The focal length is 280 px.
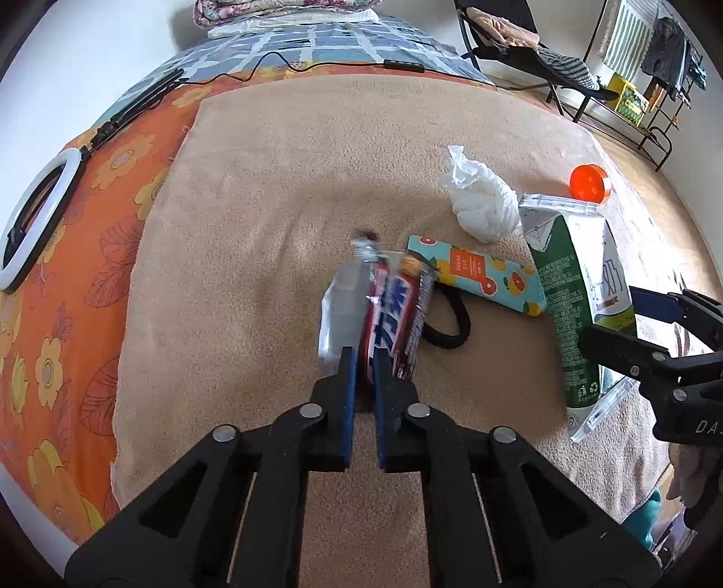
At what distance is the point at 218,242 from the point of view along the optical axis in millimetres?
152

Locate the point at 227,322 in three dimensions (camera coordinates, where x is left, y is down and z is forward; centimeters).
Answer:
(6.9, 1.9, 13.0)

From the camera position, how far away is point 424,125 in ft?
0.747

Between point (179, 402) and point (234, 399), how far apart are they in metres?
0.032

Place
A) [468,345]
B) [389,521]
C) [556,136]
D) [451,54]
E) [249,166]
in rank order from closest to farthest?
[389,521]
[468,345]
[249,166]
[556,136]
[451,54]

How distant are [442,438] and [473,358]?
7.6 cm

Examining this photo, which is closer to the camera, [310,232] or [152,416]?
[152,416]

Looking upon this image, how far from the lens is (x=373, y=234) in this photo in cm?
15.9

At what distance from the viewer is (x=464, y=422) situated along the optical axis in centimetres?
11.6

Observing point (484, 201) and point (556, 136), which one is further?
point (556, 136)

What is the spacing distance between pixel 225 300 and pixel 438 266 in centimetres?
11.4

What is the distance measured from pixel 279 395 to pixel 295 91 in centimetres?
29.2

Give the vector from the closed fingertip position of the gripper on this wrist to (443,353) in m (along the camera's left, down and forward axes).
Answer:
(-0.040, -0.001, 0.000)

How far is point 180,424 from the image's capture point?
10.3 cm

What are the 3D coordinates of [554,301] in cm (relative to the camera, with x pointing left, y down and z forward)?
(-10.3, 0.9, 12.4)

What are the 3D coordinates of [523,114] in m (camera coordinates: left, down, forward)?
(-0.222, -0.236, 0.282)

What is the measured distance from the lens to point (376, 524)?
0.091 m

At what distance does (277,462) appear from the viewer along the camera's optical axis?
55mm

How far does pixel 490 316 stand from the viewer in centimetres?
14.2

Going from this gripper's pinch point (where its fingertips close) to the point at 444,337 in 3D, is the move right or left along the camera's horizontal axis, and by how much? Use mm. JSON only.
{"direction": "right", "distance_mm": 40}

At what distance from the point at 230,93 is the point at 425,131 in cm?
23.2

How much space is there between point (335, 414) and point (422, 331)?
0.221 feet

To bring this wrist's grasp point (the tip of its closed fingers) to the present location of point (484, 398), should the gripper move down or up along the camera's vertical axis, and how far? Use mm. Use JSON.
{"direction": "down", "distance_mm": 21}

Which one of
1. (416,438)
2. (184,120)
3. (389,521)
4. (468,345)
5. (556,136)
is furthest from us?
(556,136)

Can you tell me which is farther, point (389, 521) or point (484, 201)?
point (484, 201)

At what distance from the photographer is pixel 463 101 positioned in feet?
0.868

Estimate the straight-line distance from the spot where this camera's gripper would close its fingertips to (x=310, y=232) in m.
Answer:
0.077
